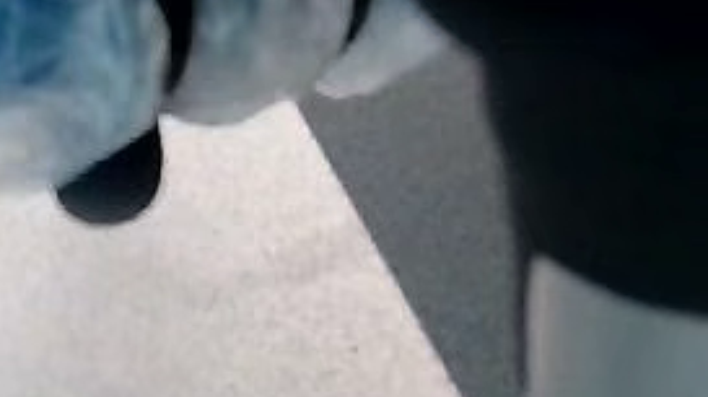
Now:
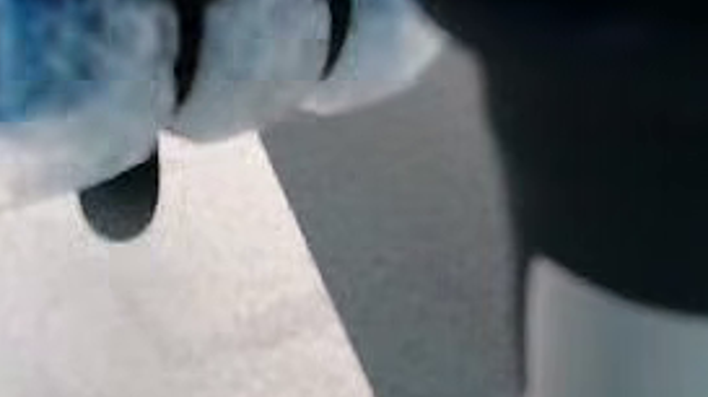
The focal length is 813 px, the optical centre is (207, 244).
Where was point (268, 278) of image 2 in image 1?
[297, 212]
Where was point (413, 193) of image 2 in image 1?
[443, 114]
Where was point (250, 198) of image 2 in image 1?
[269, 131]
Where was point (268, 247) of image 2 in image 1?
[293, 180]
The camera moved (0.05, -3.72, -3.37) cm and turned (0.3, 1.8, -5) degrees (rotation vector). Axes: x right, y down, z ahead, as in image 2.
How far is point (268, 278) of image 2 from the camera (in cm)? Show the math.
Match in image 1: (297, 212)
Lens distortion: small
Corrected for the turn = (297, 212) rotated by (-0.3, -1.8, 5) degrees = (273, 223)
Parallax in y = 223 - 278 = -55 px
Pixels from centre = 223 - 244 = -21 px
Depth = (focal length * move down - pixels from centre * move ahead) / parallax = (813 * (-3.72) - (-21) * (-3.37)) / (-55) = (-3024.36 - 70.77) / (-55) = -3095.13 / (-55) = 56.3 cm
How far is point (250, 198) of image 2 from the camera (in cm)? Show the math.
Match in image 1: (269, 131)
Lens distortion: small
Corrected for the turn = (269, 131) rotated by (-0.3, -1.8, 5) degrees = (253, 140)
Parallax in y = 140 - 198 = -58 px
Pixels from centre = 140 - 244 = -104 px
Depth = (focal length * move down - pixels from centre * move ahead) / parallax = (813 * (-3.72) - (-104) * (-3.37)) / (-58) = (-3024.36 - 350.48) / (-58) = -3374.84 / (-58) = 58.2 cm
